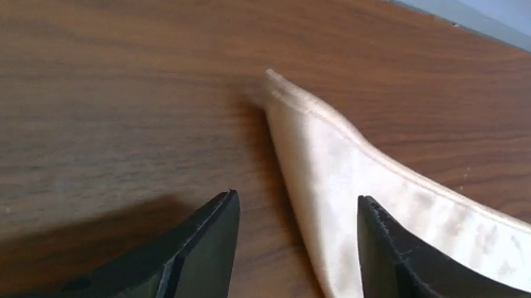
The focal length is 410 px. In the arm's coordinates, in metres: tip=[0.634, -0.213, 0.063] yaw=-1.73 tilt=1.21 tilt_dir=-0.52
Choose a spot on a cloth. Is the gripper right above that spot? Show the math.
Cloth: pixel (330, 164)
Where the gripper would land: (238, 208)
Offset right in the picture ≈ 0.045 m
Offset up in the picture ≈ 0.021 m
Picture right, in the arm's axes = (cos(yaw), sin(yaw)) = (cos(-1.73), sin(-1.73)) = (-0.159, -0.987)
Picture up, in the arm's axes = (-sin(yaw), cos(yaw)) = (0.987, -0.159)
Move = offset right × picture right + offset up × picture up = 0.045 × (-0.159, -0.987) + 0.021 × (0.987, -0.159) = (0.014, -0.048) m
Target = tip + move = (0.634, -0.213) + (0.014, -0.048) = (0.648, -0.261) m
Distance to move = √(0.014² + (-0.048)²) = 0.050 m
Lined up (within 0.02 m)? 0.050 ≥ 0.02, so no
